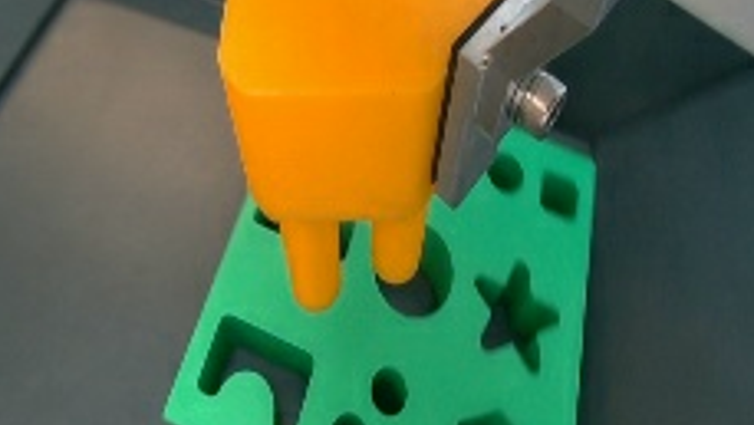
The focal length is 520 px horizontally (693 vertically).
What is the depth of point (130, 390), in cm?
34.6
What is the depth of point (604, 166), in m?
0.426
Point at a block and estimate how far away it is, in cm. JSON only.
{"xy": [432, 416], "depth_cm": 30.2}
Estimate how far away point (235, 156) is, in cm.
42.4
